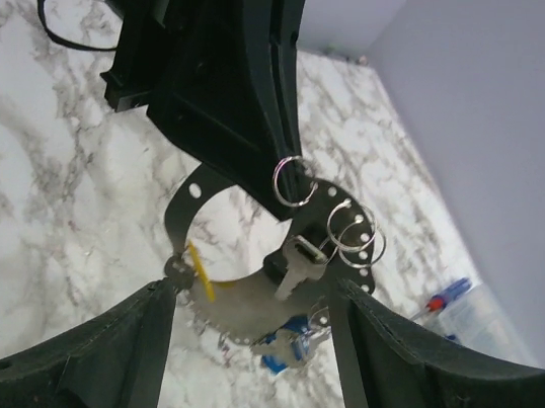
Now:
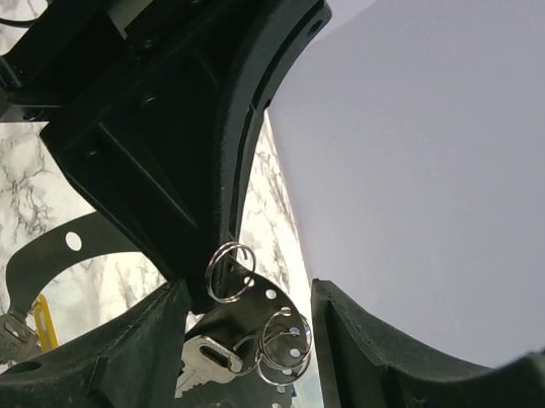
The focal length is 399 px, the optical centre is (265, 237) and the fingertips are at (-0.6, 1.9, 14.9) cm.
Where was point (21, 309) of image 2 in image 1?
[179, 252]
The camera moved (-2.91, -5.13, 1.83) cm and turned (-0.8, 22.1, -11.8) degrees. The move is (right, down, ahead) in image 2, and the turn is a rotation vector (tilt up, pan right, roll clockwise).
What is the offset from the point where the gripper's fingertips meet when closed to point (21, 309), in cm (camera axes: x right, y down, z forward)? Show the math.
Match in image 1: (179, 252)
Lens distortion: small
Corrected for the turn = (179, 252) rotated by (0.8, -22.1, 11.8) degrees = (-7, 210)
Disparity in y = 210 − 309 = -99 px
Pixels from centre = 210 − 237 = -27 px
Depth = (focal length × move down − pixels from centre × move ahead) / disparity = (399 × (-5.13) − (-27) × 1.83) / (-99) = (-2046.87 − (-49.41)) / (-99) = -1997.46 / (-99) = 20.2 cm
Right of the camera ≈ -12.5 cm
Down from the camera ≈ 3.7 cm
From the fingertips = (right, down, depth) − fingertips = (-12.5, 3.7, 20.2) − (-0.6, 1.9, 14.9) = (-11.9, 1.8, 5.3) cm
Is that point where the fingertips would close? no
